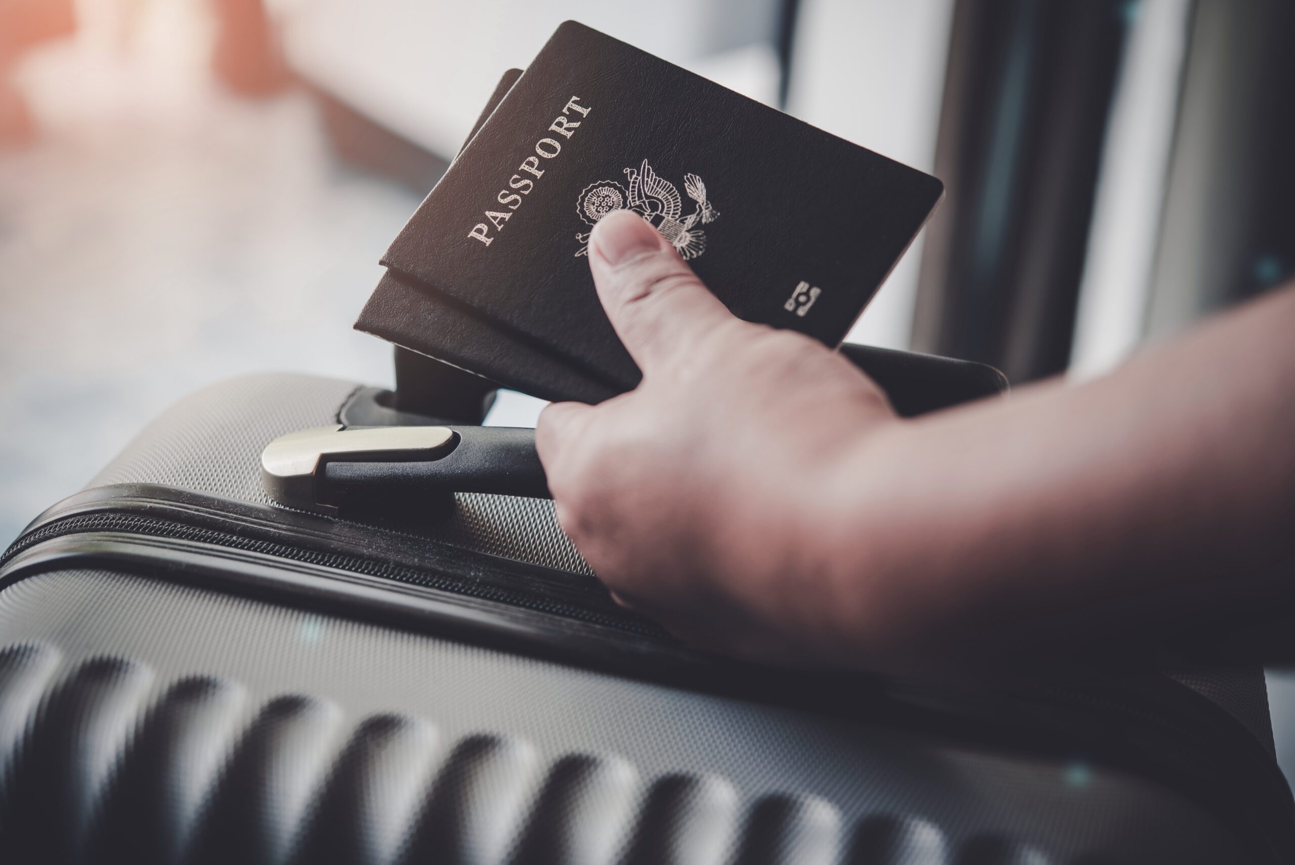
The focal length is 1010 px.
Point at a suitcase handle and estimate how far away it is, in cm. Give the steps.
Pixel: (400, 465)
Edge pixels: (263, 470), (537, 460)
Span in the image = √((537 - 263)² + (470 - 460)²) = 274 px
Physical span ≈ 8.3 cm
Distance = focal length · physical span / span in the image = 1010 · 8.3 / 274 = 30.6 cm
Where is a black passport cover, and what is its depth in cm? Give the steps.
Pixel: (679, 177)
Edge pixels: (426, 201), (931, 209)
Span in the image = √((931 - 426)² + (209 - 201)²) = 505 px
Physical span ≈ 14.9 cm
Distance = focal length · physical span / span in the image = 1010 · 14.9 / 505 = 29.8 cm
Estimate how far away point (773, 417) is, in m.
0.239
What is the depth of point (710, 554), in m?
0.243
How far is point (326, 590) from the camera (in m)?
0.278
